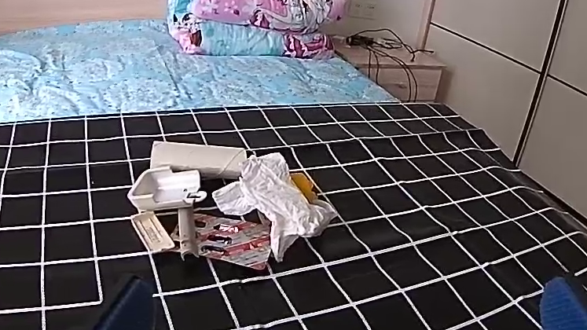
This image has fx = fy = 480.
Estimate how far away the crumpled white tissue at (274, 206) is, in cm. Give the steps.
Physical size ≈ 7.5 cm
Edges: (239, 171), (305, 237)
Apparent size = √((305 − 239)² + (237 − 171)²) = 93 px
Distance from the camera = focal length × physical size / apparent size = 480 × 7.5 / 93 = 38.7 cm
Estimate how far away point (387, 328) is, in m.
0.328
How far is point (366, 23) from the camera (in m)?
2.222
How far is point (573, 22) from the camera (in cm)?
167.1
